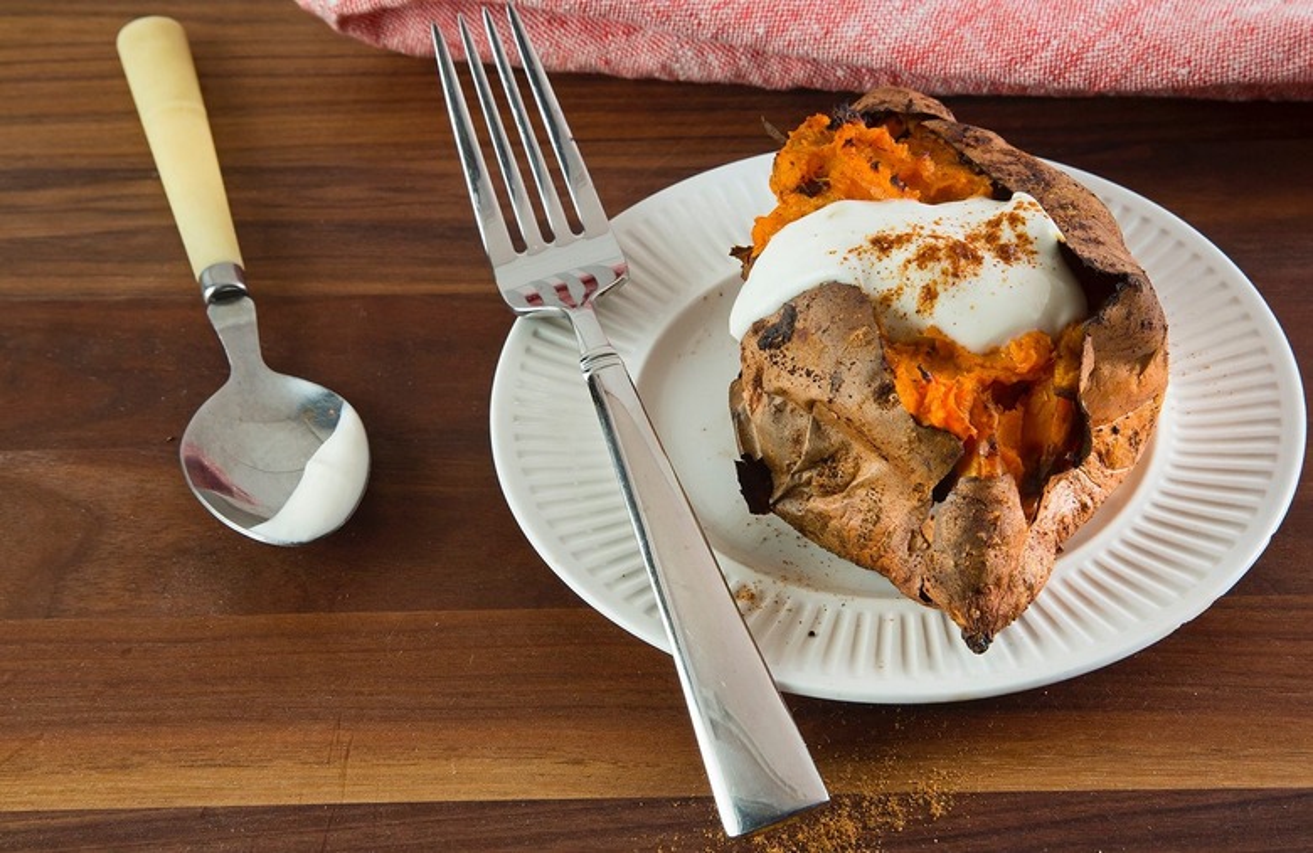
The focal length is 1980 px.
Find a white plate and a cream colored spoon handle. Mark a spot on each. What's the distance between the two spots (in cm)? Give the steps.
White plate: pixel (829, 594), depth ≈ 43.9 cm
Cream colored spoon handle: pixel (179, 138), depth ≈ 55.7 cm
Difference in the image plane ≈ 20.9 cm
Depth difference = 55.7 - 43.9 = 11.8 cm
Total distance = √(difference in the image plane² + depth difference²) = √(20.9² + 11.8²) = 24.0 cm
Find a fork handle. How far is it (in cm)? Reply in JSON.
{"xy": [702, 614], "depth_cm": 41.4}
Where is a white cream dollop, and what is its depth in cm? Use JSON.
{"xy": [924, 268], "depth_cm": 41.7}
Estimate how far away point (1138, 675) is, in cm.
43.3
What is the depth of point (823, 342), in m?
0.418
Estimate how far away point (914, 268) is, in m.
0.418
